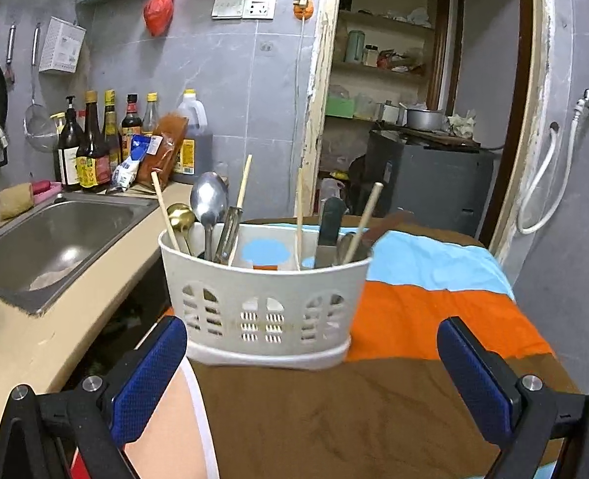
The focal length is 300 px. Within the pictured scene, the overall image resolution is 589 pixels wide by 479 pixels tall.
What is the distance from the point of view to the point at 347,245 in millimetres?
279

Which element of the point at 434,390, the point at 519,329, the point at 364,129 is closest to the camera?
the point at 434,390

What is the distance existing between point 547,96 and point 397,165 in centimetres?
69.0

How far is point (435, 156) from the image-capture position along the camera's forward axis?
3.743 ft

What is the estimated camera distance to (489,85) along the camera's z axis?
117.1 centimetres

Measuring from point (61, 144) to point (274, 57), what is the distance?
63.5 centimetres

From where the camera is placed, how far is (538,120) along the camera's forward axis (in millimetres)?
694

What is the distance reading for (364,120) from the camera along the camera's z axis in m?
1.936

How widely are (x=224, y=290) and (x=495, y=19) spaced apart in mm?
1773

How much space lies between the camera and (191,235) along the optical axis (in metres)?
0.276

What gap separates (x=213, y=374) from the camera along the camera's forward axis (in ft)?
0.898

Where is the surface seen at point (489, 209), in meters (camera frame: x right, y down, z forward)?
(0.736, -0.111, 0.970)

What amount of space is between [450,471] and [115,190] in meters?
0.858

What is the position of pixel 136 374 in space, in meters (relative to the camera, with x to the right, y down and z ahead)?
(-0.047, 0.039, 0.074)

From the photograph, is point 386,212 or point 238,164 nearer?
point 238,164

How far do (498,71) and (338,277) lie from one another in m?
1.534

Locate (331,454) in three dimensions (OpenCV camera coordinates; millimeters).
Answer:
(27, 177, 202)

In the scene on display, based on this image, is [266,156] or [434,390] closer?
[434,390]

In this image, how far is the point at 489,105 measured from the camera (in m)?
1.191

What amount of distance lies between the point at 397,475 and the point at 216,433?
0.154m

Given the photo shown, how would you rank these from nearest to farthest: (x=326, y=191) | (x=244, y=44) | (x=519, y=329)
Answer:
(x=519, y=329) < (x=244, y=44) < (x=326, y=191)

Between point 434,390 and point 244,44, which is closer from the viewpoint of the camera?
point 434,390

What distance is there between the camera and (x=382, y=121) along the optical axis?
1877 millimetres
